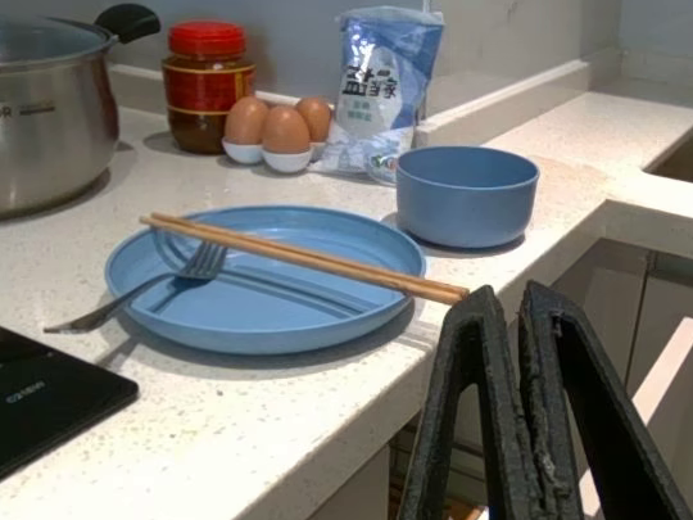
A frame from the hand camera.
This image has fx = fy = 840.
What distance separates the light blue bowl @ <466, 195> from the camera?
Approx. 61.9 centimeters.

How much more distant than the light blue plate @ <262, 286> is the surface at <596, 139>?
Approx. 38.4 centimeters.

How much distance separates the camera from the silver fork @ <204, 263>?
Approx. 59.1 centimeters.

